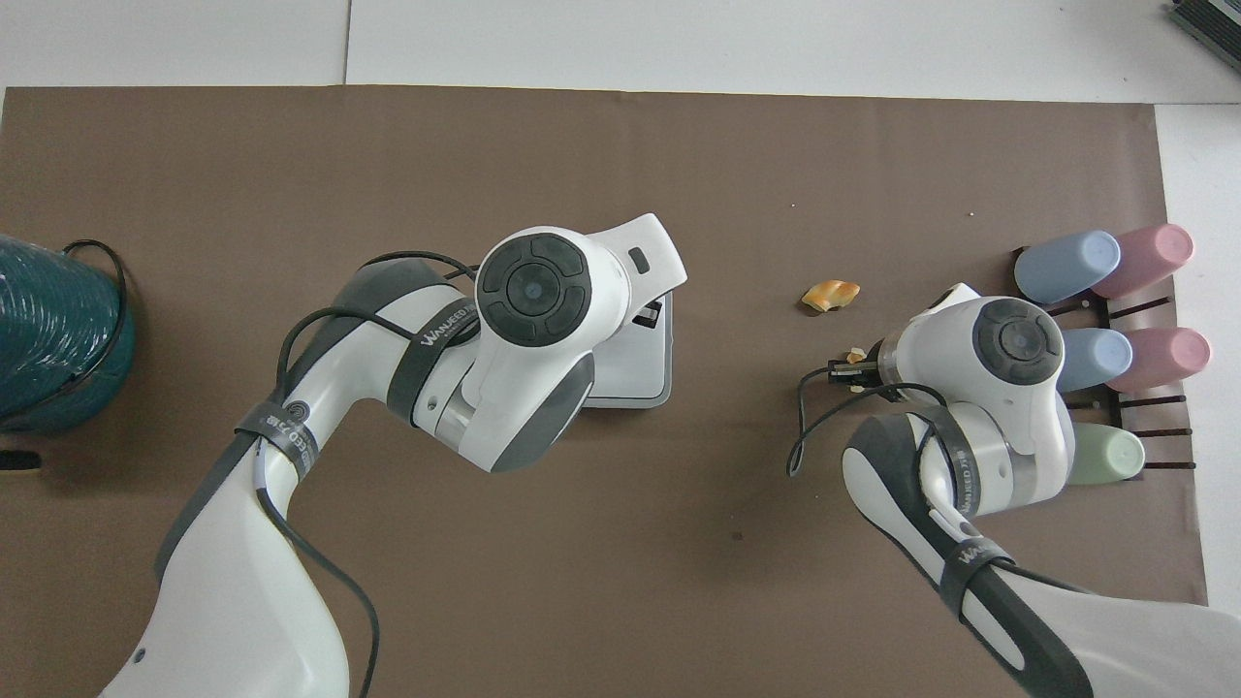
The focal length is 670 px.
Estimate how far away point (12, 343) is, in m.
0.692
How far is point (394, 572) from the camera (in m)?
0.839
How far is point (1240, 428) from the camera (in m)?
0.868
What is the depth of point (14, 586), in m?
0.820
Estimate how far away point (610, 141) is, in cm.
92.7
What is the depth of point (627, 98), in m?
0.932
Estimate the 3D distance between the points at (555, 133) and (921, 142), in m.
0.511
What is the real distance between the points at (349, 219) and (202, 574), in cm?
63.4
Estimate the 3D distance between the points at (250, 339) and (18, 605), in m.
0.420
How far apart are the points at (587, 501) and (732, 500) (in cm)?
18.7
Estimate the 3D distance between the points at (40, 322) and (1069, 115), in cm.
130.8
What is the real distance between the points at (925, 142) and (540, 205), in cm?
54.2
